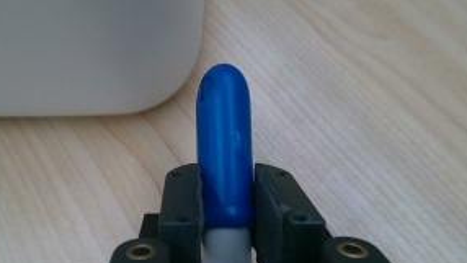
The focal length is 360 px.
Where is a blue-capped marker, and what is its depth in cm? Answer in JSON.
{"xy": [224, 151], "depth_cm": 9.7}
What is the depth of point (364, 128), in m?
0.148
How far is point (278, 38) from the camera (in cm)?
16.8
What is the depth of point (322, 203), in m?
0.138
